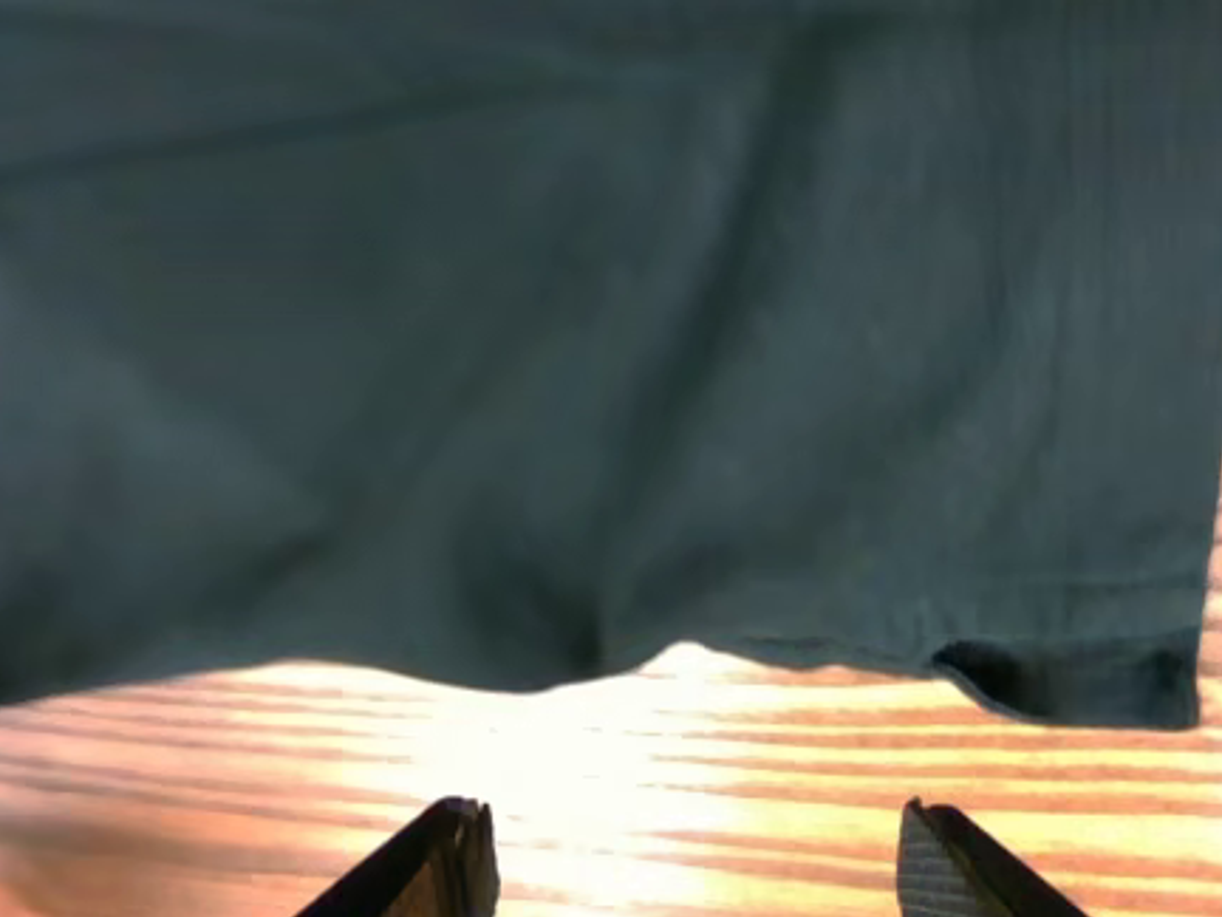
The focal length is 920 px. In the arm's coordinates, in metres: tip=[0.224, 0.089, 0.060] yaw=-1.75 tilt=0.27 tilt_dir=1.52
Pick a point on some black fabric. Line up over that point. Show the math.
Black fabric: pixel (473, 341)
Spot straight below the gripper: (807, 534)
Offset right in the picture ≈ -0.060 m
Offset up in the picture ≈ 0.028 m
Picture right, in the arm's axes = (cos(yaw), sin(yaw)) = (cos(-1.75), sin(-1.75)) = (-0.178, -0.984)
Picture up, in the arm's axes = (-sin(yaw), cos(yaw)) = (0.984, -0.178)
Move = offset right × picture right + offset up × picture up = -0.060 × (-0.178, -0.984) + 0.028 × (0.984, -0.178) = (0.038, 0.054) m
Goal = tip + move = (0.224, 0.089) + (0.038, 0.054) = (0.262, 0.143) m
Distance to move = √(0.038² + 0.054²) = 0.066 m
Lined up already (within 0.02 m)? 0.066 ≥ 0.02, so no
